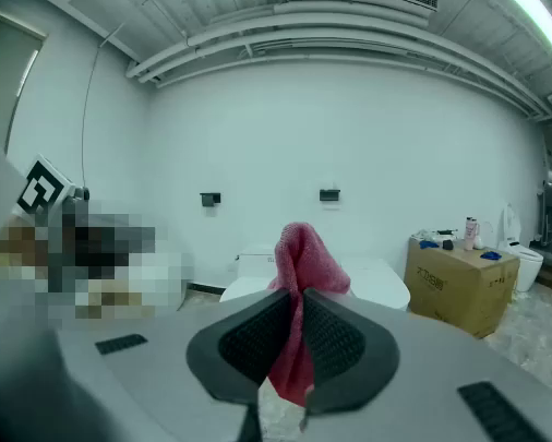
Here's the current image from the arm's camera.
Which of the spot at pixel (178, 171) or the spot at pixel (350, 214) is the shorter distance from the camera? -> That's the spot at pixel (350, 214).
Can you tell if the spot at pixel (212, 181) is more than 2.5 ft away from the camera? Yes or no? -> yes
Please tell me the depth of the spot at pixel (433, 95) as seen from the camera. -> 3.2 ft.
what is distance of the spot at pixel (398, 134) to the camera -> About 3.8 ft from the camera.
